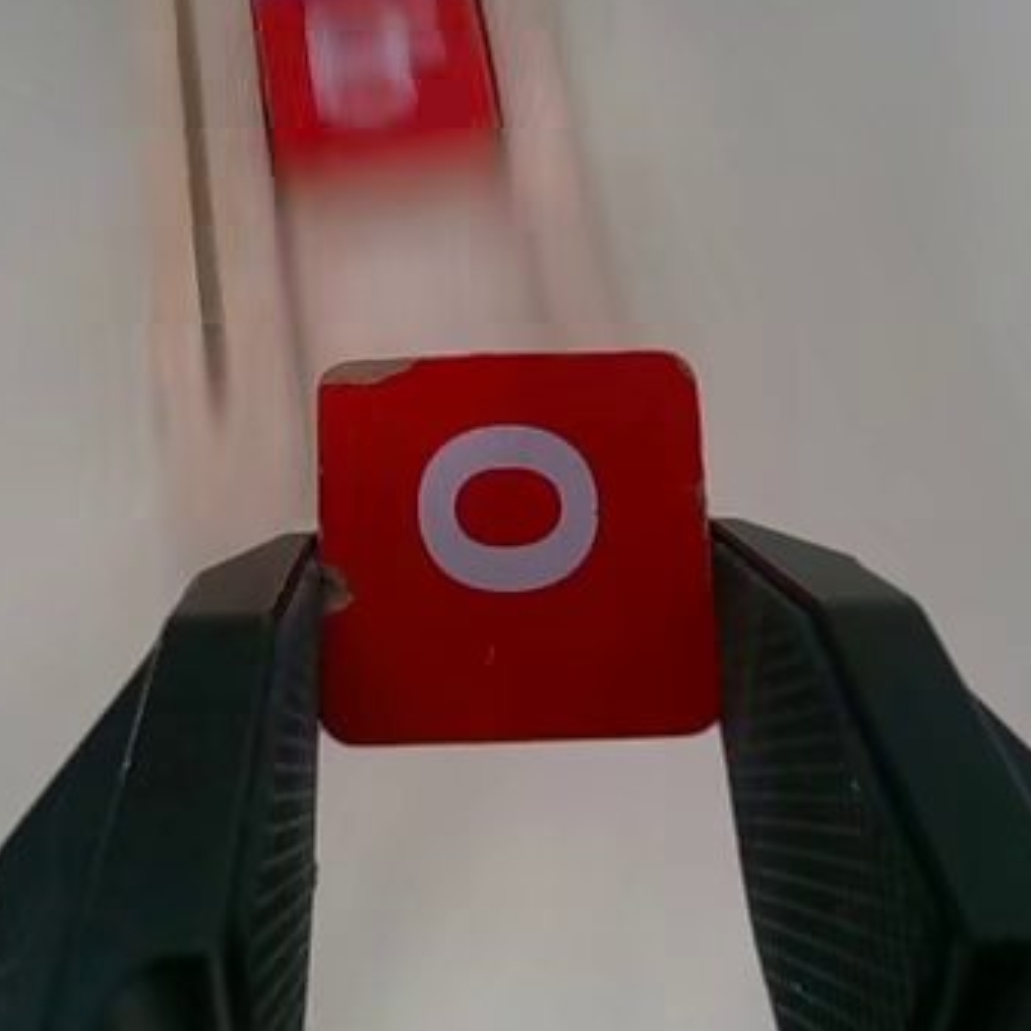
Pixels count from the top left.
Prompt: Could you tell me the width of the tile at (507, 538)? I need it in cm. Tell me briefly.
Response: The width across the tile at (507, 538) works out to 3.1 centimetres.

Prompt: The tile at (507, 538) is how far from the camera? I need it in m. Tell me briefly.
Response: The camera is separated from the tile at (507, 538) by 0.097 metres.

